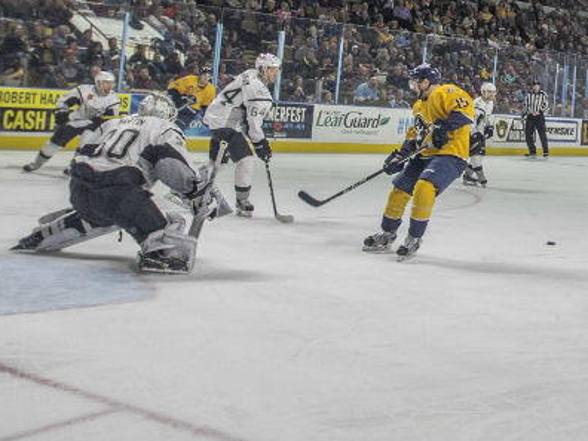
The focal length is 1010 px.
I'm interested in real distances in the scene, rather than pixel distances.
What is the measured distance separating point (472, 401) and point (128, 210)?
254cm

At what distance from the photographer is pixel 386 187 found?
1232 cm

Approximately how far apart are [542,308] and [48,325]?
8.51ft

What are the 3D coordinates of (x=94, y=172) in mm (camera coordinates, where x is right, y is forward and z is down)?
(-1093, 5446, -260)

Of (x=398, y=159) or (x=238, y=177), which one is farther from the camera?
(x=238, y=177)

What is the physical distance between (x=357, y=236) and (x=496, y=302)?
2412 millimetres

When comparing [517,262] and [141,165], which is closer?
[141,165]

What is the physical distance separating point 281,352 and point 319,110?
13.8 meters

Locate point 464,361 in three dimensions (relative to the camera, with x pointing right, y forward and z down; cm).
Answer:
(67, 406, 56)

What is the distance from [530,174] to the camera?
16.0 m

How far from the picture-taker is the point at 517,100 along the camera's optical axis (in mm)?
20684

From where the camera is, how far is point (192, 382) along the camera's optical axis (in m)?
3.50

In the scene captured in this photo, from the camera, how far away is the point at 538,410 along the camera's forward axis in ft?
11.3

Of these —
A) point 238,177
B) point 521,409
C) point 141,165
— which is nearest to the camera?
point 521,409

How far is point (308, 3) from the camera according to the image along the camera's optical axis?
24.3 metres

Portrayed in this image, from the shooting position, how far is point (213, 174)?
583cm

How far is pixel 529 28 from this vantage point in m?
31.0

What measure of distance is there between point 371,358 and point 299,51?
1340 cm

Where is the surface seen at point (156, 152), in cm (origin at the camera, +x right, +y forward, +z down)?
(-76, 554, -38)

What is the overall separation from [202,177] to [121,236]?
2.10ft

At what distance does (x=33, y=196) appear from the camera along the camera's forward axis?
29.6 feet

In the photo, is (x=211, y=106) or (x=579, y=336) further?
(x=211, y=106)

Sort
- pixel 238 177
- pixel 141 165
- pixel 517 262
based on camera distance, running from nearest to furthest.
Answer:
pixel 141 165
pixel 517 262
pixel 238 177
